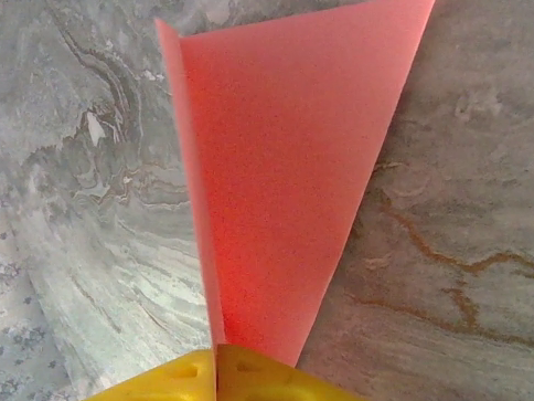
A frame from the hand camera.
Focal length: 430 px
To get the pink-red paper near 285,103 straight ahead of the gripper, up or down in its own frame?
It's up.
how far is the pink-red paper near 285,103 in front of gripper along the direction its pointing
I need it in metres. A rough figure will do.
The pink-red paper near 285,103: 0.03 m.
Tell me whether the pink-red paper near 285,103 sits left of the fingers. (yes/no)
No
